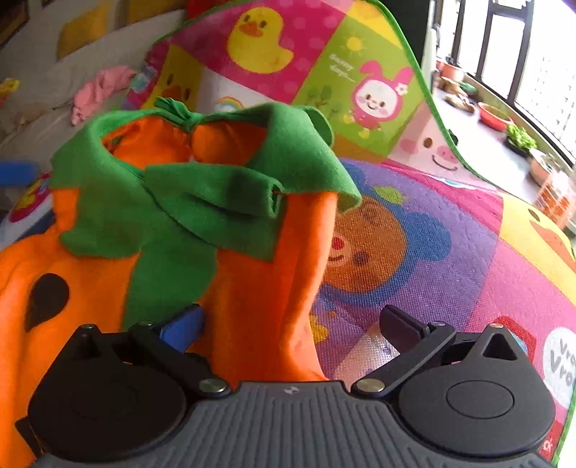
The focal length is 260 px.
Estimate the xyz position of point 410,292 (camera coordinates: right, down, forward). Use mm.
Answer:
(75, 31, 156)

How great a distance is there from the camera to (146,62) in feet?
1.68

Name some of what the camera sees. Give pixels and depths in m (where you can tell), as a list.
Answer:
- orange costume [252,306]
- green collar [202,194]: 0.157 m
- play mat [450,252]: 0.171 m
- pink cloth [97,90]: 0.655 m

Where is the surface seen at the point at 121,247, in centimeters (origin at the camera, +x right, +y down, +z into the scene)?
(-11.7, 0.3, 15.9)

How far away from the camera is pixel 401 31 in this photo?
0.31 meters

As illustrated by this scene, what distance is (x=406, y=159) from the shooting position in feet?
1.34

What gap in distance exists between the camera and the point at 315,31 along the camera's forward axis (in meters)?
0.33

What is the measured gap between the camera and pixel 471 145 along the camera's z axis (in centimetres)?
137.2

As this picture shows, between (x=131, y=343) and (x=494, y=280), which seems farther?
(x=494, y=280)

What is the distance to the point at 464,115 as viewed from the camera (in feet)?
5.51

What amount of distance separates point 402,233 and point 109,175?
207 millimetres

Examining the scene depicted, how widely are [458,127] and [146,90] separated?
189.8 centimetres

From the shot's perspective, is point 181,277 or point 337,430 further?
point 181,277

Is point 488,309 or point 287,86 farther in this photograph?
point 287,86

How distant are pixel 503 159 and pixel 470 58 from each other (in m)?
1.83

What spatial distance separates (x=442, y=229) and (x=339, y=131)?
30.8 cm

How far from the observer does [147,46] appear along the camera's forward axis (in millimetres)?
798

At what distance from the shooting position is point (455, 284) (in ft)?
0.51
